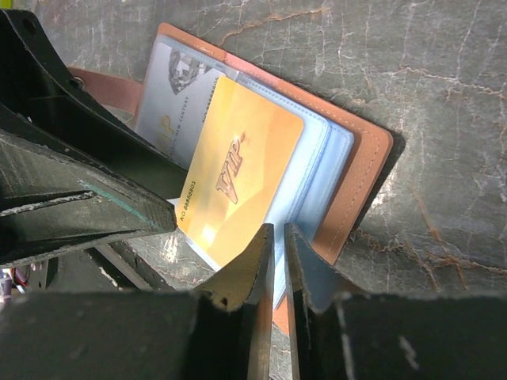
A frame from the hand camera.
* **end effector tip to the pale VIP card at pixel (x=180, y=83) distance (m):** 0.10
